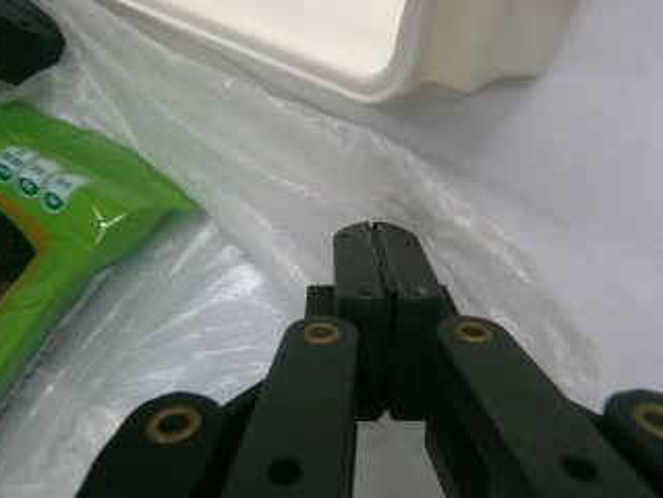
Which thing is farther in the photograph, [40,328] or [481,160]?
[481,160]

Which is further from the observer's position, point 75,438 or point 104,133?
point 104,133

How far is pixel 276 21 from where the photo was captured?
0.165 meters

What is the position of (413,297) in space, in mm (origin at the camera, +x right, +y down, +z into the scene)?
(14, 8, 74)

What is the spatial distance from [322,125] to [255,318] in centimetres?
5.5

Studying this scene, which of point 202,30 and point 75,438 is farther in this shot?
point 202,30

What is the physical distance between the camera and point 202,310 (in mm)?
121

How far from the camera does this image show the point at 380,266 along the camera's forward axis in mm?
86

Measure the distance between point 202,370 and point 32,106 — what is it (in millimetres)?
110

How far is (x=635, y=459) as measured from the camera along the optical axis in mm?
51

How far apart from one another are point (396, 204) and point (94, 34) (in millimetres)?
129

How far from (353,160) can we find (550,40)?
0.064 metres

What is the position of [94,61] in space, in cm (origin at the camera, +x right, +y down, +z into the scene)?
(-8.2, -6.5, 15.8)

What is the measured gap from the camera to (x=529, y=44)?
12.0 centimetres

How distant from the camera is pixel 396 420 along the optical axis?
7.9 centimetres

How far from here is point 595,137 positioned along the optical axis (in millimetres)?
127

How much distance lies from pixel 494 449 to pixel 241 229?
0.266 feet

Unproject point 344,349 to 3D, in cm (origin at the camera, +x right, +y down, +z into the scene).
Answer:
(0.2, 1.5, 6.6)

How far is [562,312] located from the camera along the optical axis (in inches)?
4.16

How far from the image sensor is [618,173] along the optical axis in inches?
4.78
